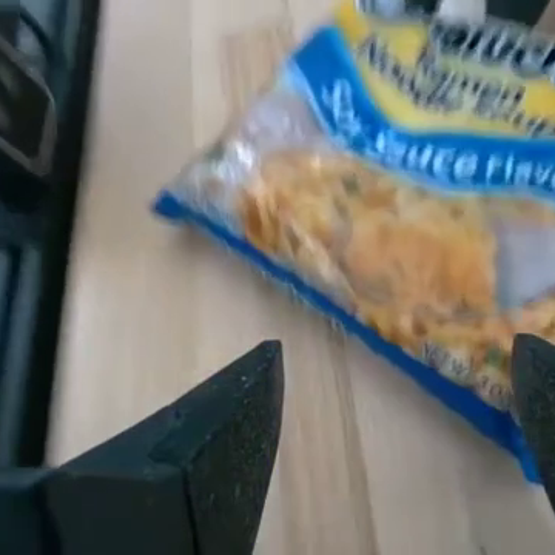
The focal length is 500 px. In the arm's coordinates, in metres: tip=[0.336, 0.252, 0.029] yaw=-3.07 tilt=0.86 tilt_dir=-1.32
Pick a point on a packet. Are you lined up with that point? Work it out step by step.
Packet: at (461, 174)
Going straight down, the gripper lands at: (417, 402)
Gap right in the image: about 0.018 m
Gap up in the image: about 0.062 m
Image right, in the arm's axes = (cos(yaw), sin(yaw)) = (cos(-3.07), sin(-3.07)) = (-0.997, -0.072)
Image up, in the arm's axes = (-sin(yaw), cos(yaw)) = (0.072, -0.997)
Move = gap right * image right + gap up * image up = 0.018 * (-0.997, -0.072) + 0.062 * (0.072, -0.997) = (-0.013, -0.063) m
New position = tip + move = (0.336, 0.252) + (-0.013, -0.063) = (0.323, 0.189) m
Length of the move = sqrt((-0.013)^2 + (-0.063)^2) = 0.064 m
Lined up (within 0.02 m)? 0.064 >= 0.02, so no
